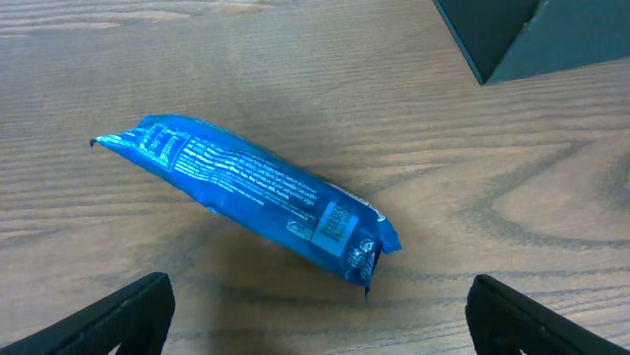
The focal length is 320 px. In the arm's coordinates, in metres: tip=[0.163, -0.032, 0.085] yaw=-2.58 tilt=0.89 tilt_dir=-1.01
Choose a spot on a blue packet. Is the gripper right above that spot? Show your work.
Blue packet: at (237, 178)
Spot straight below the gripper: (314, 309)
Offset right in the image ≈ -0.042 m
Offset up in the image ≈ 0.064 m
Image right, in the arm's axes = (cos(yaw), sin(yaw)) = (cos(-2.58), sin(-2.58)) = (-0.846, -0.533)
Image up, in the arm's axes = (-sin(yaw), cos(yaw)) = (0.533, -0.846)
Move = offset right · image right + offset up · image up = -0.042 · (-0.846, -0.533) + 0.064 · (0.533, -0.846) = (0.070, -0.032) m
Goal = tip + move = (0.163, -0.032) + (0.070, -0.032) = (0.233, -0.064) m
Distance to move = √(0.070² + (-0.032)²) = 0.077 m
Lined up (within 0.02 m)? 0.077 ≥ 0.02, so no
